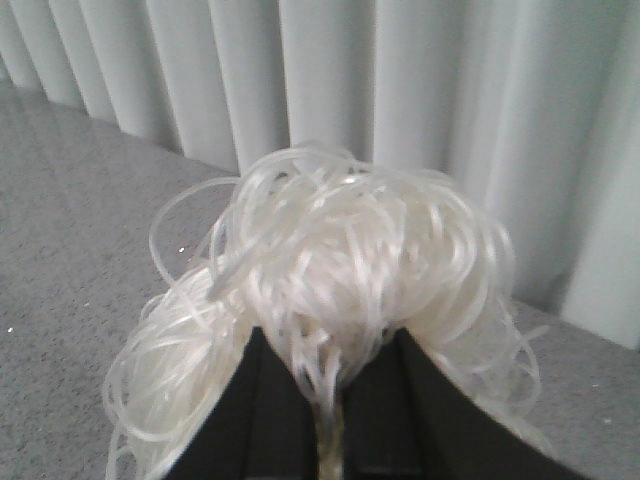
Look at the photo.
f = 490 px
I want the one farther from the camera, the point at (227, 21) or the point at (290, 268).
the point at (227, 21)
